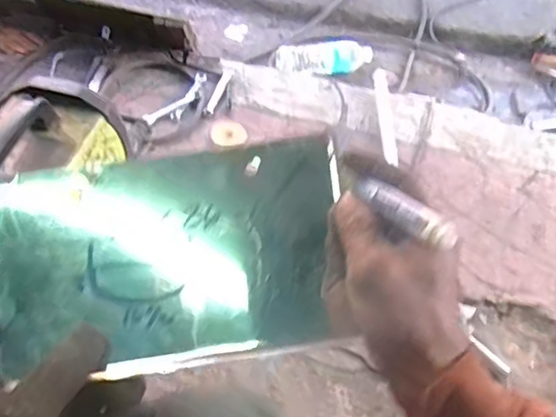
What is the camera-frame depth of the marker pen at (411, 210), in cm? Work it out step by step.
Edges: (353, 183), (455, 244)
Actual size across the line of sight ≈ 7.1 cm
Apparent size = sqrt((455 - 353)^2 + (244 - 183)^2) = 119 px
Focal length ≈ 590 px
Depth = focal length * actual size / apparent size = 590 * 7.1 / 119 = 35.2 cm
